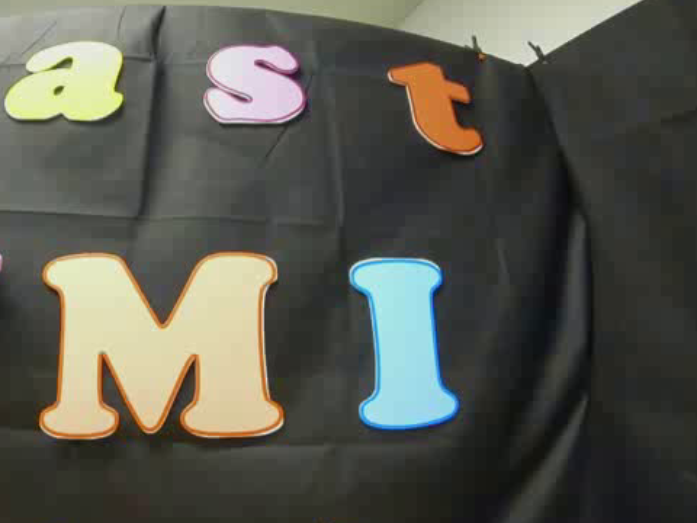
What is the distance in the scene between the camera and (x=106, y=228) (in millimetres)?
642

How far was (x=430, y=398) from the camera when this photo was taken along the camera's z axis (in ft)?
2.276

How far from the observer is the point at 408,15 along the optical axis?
1.794 meters

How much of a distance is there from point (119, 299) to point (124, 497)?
0.333 meters

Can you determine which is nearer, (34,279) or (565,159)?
(34,279)

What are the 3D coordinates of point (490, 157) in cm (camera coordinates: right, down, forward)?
(31.5, -25.4, 94.5)

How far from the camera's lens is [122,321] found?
0.599 meters

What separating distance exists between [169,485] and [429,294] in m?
0.523

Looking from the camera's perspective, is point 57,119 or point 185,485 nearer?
point 185,485

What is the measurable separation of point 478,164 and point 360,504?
29.24 inches

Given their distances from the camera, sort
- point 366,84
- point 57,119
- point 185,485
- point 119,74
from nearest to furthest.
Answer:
1. point 185,485
2. point 57,119
3. point 119,74
4. point 366,84

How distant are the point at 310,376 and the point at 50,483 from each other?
0.429 m

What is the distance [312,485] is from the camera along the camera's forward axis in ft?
1.971

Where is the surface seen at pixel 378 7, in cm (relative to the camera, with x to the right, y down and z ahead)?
(23.7, -124.0, 174.0)

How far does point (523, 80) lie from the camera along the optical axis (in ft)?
3.722

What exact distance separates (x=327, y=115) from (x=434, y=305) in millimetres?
442

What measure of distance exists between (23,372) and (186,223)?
1.186 feet

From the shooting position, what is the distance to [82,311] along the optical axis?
58.2 cm

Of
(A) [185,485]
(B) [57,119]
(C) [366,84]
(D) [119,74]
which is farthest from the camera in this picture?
(C) [366,84]

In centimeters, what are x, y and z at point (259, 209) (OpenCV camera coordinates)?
(-14.0, -9.5, 74.0)

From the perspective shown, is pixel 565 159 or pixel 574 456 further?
pixel 565 159

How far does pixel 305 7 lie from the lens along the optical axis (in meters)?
1.628

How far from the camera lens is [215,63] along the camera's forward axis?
0.853 metres
